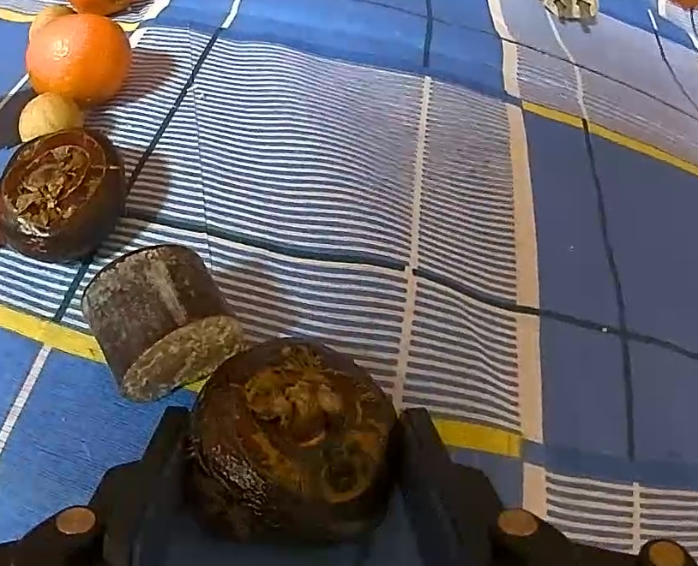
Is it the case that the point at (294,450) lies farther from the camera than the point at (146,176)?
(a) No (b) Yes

(a) No

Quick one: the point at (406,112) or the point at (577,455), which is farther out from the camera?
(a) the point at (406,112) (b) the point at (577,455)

(a) the point at (406,112)

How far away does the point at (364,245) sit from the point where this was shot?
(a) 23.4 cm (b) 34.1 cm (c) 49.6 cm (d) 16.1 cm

(d) 16.1 cm

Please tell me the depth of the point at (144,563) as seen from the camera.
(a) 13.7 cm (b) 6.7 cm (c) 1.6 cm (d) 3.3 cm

(b) 6.7 cm

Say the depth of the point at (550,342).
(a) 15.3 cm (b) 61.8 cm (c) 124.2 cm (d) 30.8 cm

(a) 15.3 cm

